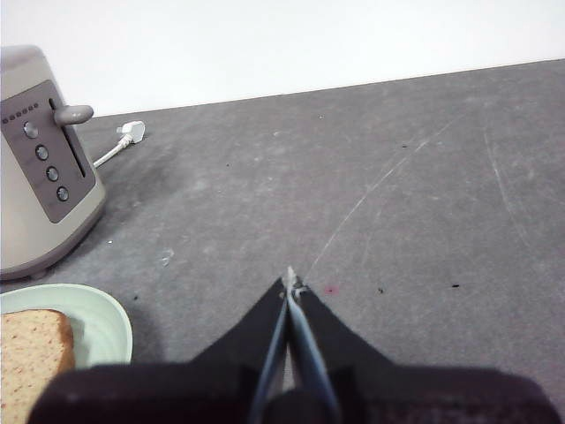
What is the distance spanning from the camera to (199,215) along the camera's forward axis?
16.78 inches

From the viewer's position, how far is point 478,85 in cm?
64.6

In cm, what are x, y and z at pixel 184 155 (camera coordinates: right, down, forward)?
(-15.1, -7.9, 57.6)

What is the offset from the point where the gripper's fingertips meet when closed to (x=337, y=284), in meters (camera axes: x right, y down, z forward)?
(0.036, 0.028, 0.184)

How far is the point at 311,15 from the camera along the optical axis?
69.8 cm

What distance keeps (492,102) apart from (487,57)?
17.7 cm

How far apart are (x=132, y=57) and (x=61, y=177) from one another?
48.2 centimetres

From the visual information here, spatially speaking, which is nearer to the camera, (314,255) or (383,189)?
(314,255)

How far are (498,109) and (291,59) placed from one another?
36.9cm

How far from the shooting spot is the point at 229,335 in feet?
0.297

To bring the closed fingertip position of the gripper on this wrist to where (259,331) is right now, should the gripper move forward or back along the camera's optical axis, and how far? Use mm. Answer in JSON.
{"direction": "back", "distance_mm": 32}

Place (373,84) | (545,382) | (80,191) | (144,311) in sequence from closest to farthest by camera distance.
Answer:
(545,382)
(144,311)
(80,191)
(373,84)

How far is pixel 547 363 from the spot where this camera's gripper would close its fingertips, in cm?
19.2

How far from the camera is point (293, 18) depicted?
702mm

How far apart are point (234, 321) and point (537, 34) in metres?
0.709

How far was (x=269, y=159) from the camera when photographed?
1.711ft

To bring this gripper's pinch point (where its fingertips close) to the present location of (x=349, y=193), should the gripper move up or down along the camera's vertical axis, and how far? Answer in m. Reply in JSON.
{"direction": "up", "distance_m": 0.048}

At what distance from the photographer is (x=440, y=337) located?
0.255 m

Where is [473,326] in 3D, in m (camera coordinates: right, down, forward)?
(0.119, 0.075, 0.259)

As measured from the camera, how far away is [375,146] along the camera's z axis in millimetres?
508

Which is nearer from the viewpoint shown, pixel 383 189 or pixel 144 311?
pixel 144 311

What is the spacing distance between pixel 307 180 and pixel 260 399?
0.387m

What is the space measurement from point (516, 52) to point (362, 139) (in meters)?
0.379

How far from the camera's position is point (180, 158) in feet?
1.865

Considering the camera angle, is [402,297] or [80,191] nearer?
[402,297]

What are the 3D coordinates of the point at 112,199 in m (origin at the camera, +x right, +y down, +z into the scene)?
(-0.217, -0.014, 0.489)

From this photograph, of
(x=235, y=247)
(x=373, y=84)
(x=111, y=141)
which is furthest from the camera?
(x=373, y=84)
